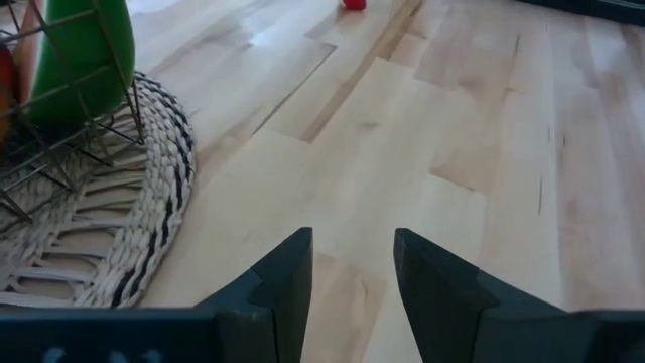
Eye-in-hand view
- From the tips of the fingers, how far forward along the approach axis is the watermelon slice seen at [54, 112]?
- 7.9 centimetres in the pointing direction.
- Find the gripper displacement, left-right and up-down in the camera view, that aligns it with the watermelon slice seen at [54, 112].
- The offset is 15.6 centimetres to the left and 3.3 centimetres up.
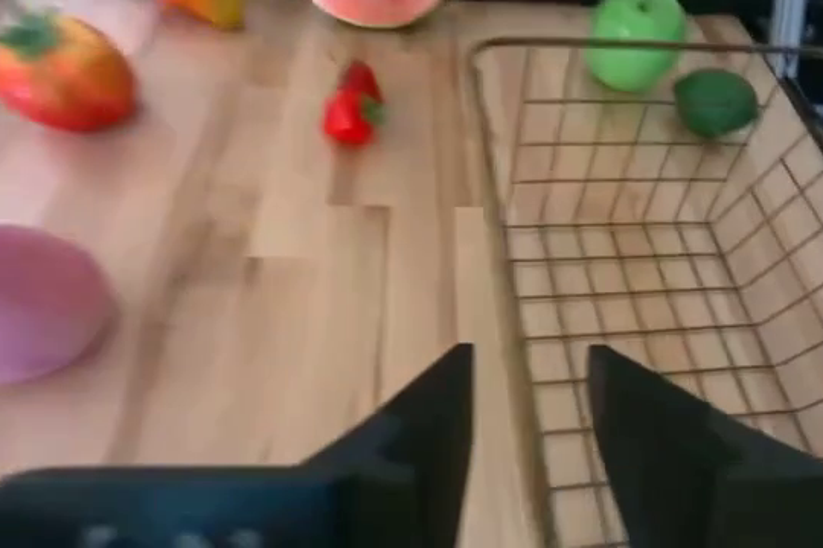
- From the tips of the fingers, how far forward along the approach axis is the orange tomato seen at [64, 76]?
- 24.7 centimetres in the pointing direction.
- Find the gripper displacement, left-right and up-down in the camera view, that aligns it with the orange tomato seen at [64, 76].
- The offset is 28.6 centimetres to the left and 7.0 centimetres up.
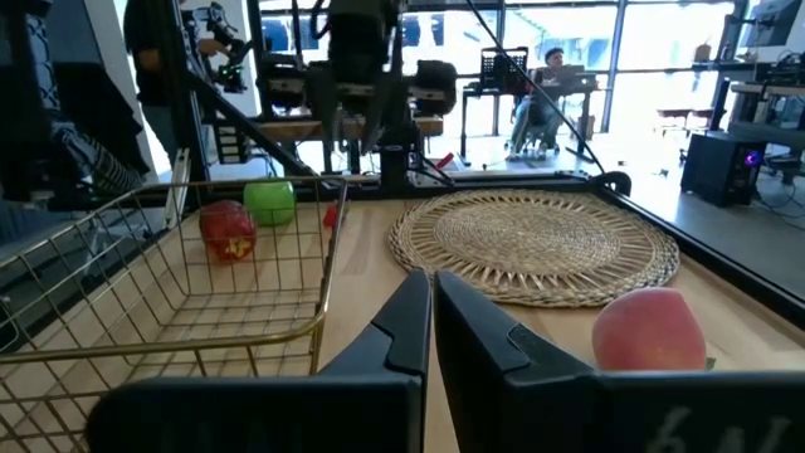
- From the tips of the fingers, how far forward along the approach axis is the red apple seen at [647, 332]?
- 14.1 centimetres in the pointing direction.
- Find the gripper displacement, left-right and up-down in the camera view, that aligns it with the red apple seen at [647, 332].
- The offset is 16.1 centimetres to the right and 10.8 centimetres down.
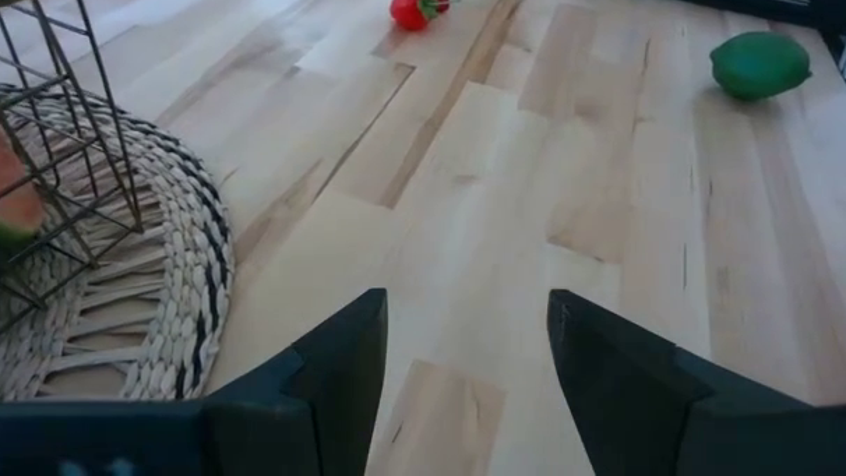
- From the tips of the fingers, how far forward along the approach axis is the watermelon slice seen at [10, 218]?
- 8.9 centimetres in the pointing direction.
